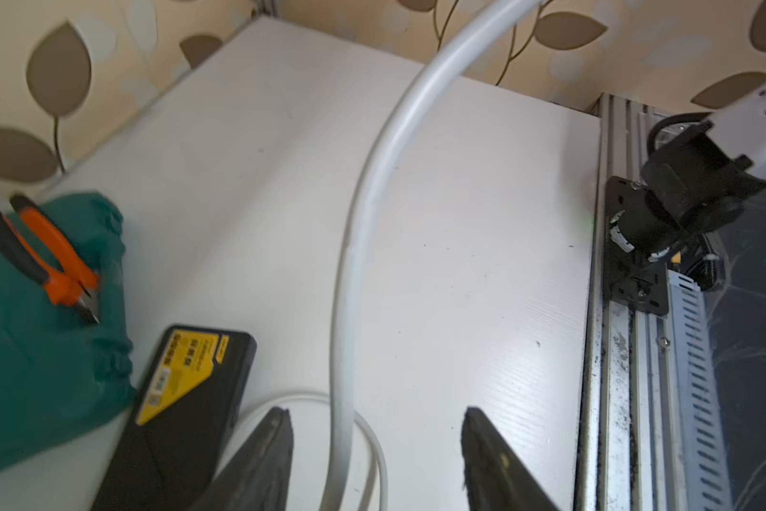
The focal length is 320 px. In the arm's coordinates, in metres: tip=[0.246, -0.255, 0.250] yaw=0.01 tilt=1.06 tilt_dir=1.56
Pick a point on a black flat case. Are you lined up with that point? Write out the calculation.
Black flat case: at (188, 404)
Going straight down, the gripper lands at: (367, 455)
Offset right in the picture ≈ -0.163 m
Offset up in the picture ≈ 0.036 m
Picture right, in the arm's axes = (cos(yaw), sin(yaw)) = (cos(0.01), sin(0.01)) = (1.000, 0.010)
Picture up, in the arm's axes = (-sin(yaw), cos(yaw)) = (-0.010, 1.000)
Move = offset right * picture right + offset up * picture up = -0.163 * (1.000, 0.010) + 0.036 * (-0.010, 1.000) = (-0.163, 0.034) m
Goal = tip + move = (0.246, -0.255) + (-0.163, 0.034) = (0.083, -0.221) m
Length of the move = sqrt((-0.163)^2 + 0.034^2) = 0.167 m
Lined up (within 0.02 m)? 0.167 >= 0.02, so no
